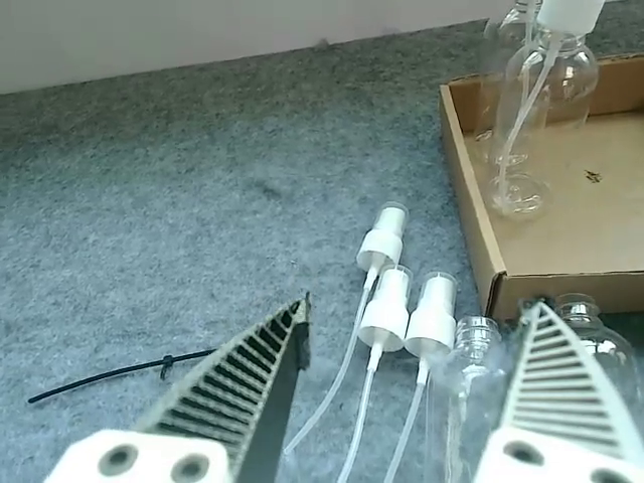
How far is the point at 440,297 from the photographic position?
0.725 ft

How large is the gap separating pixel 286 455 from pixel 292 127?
0.781 feet

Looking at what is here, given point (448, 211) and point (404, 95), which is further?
point (404, 95)

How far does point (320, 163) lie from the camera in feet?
1.060

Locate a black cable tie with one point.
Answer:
(121, 372)

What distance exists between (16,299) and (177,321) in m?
0.116

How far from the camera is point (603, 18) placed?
380 millimetres

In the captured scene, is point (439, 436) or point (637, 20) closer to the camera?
point (439, 436)

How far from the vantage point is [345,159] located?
0.321 metres

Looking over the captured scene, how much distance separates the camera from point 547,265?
0.791 ft

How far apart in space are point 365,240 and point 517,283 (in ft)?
0.268

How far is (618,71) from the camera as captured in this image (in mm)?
282

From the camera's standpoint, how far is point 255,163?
0.335 metres

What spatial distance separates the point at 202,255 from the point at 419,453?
16.9cm

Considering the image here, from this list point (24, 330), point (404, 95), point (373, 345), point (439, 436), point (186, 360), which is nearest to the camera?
point (439, 436)

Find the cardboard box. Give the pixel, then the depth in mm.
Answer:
(465, 192), 244 mm

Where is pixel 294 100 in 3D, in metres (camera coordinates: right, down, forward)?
(-0.023, -0.117, 0.377)

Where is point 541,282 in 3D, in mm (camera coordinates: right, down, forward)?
(96, 18, 198)

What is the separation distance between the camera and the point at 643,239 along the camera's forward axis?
0.793ft
